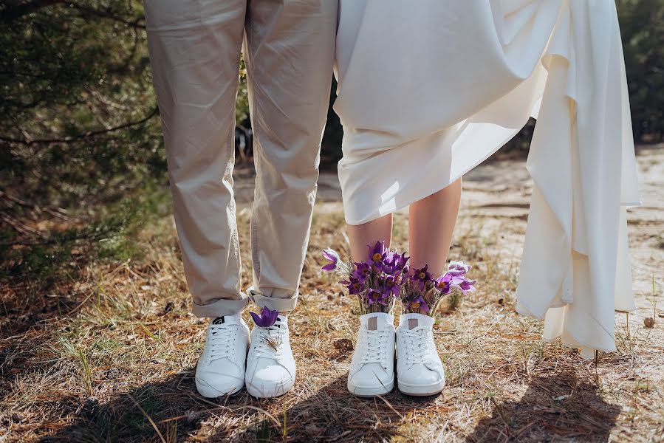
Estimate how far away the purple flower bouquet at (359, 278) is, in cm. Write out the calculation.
Opposite edges: (321, 269), (408, 269)
Real size ≈ 21.1 cm
Size in pixels = 408 − 321 = 87 px
Focal length ≈ 560 px
Depth = focal length × real size / size in pixels = 560 × 21.1 / 87 = 135.8 cm
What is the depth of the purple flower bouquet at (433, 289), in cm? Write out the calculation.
Opposite edges: (399, 298), (476, 281)
Real size ≈ 19.2 cm
Size in pixels = √((476 − 399)² + (298 − 281)²) = 79 px
Depth = focal length × real size / size in pixels = 560 × 19.2 / 79 = 136.1 cm
